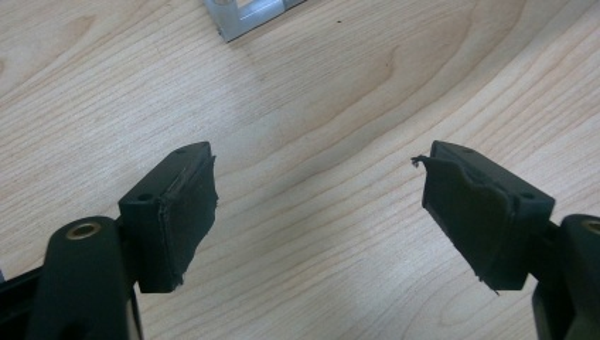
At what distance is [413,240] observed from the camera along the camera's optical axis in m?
0.15

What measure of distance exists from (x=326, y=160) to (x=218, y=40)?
86mm

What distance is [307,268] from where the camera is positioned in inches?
5.80

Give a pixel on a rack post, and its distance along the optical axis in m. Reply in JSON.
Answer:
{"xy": [248, 16], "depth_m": 0.154}

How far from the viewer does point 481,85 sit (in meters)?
0.16

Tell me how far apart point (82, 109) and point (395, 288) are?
180mm

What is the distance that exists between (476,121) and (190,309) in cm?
17.1

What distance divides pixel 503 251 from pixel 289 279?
0.317ft

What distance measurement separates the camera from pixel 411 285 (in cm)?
14.7

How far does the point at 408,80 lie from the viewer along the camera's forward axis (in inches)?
6.39

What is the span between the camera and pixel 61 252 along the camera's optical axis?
6.2cm

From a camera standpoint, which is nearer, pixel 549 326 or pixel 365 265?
pixel 549 326

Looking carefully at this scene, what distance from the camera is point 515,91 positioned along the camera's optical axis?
0.16m

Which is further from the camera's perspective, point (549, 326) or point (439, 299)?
point (439, 299)

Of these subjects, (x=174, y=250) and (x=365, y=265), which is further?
(x=365, y=265)

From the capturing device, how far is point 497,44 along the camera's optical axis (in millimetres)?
167

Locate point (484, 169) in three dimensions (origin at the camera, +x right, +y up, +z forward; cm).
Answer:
(5.0, 0.0, 8.3)

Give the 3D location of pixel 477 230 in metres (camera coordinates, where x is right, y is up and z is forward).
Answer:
(0.047, -0.016, 0.081)
